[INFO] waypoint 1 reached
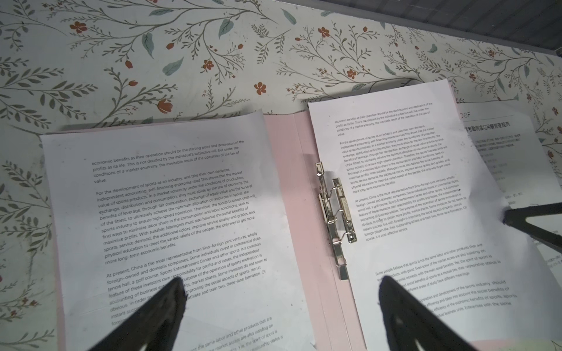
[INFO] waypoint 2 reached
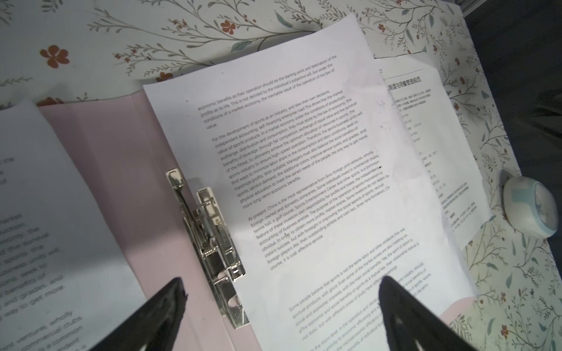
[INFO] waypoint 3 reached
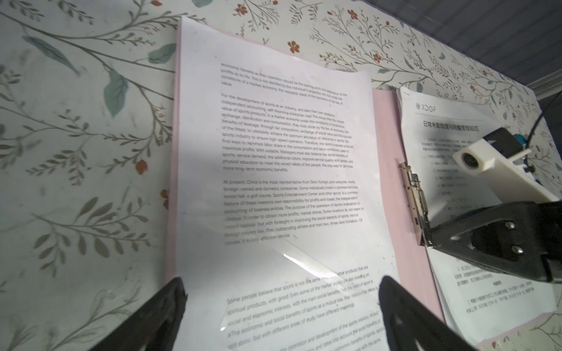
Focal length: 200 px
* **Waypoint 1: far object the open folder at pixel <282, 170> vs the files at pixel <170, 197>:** the open folder
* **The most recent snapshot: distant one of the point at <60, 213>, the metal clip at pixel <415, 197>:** the metal clip at pixel <415, 197>
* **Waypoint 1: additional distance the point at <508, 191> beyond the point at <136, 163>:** 11.6 cm
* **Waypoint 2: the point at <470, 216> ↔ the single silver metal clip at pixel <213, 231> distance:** 39.8 cm
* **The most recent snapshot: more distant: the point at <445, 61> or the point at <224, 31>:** the point at <445, 61>
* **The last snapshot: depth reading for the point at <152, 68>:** 17.3 cm
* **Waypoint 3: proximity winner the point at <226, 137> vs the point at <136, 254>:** the point at <136, 254>
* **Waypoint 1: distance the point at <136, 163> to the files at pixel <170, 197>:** 4.9 cm
